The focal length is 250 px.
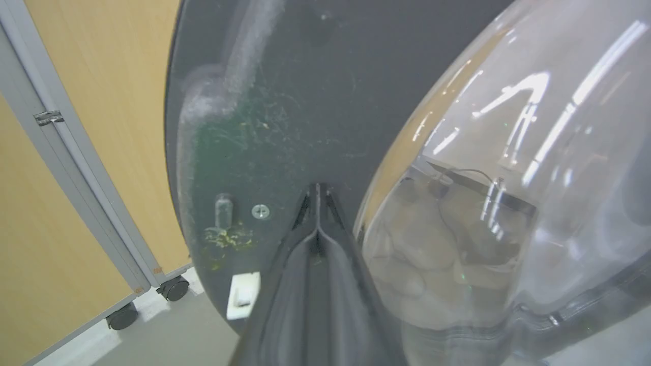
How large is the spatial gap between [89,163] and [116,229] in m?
0.136

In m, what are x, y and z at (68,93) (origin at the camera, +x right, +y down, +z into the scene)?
(-0.370, -0.121, 0.346)

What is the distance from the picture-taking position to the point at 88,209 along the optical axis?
0.410 m

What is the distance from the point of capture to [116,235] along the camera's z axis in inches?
17.71

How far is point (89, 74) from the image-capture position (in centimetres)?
34.0

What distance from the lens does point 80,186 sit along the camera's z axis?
1.276ft

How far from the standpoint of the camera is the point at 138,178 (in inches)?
16.54

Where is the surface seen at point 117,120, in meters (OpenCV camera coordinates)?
(-0.310, -0.085, 0.368)

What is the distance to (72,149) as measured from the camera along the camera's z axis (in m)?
0.363

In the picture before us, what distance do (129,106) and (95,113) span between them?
45mm

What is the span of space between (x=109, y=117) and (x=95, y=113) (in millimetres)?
17

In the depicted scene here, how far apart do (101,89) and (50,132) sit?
0.367 ft

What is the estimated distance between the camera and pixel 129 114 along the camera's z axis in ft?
1.236

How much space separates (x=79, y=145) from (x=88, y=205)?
0.110m

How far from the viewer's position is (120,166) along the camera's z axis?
39.7 centimetres

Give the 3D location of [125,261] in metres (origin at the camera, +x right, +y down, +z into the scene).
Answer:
(-0.394, 0.170, 0.486)

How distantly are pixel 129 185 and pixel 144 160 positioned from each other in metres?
0.051

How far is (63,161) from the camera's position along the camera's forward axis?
14.56 inches

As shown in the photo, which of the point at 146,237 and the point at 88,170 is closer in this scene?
the point at 88,170
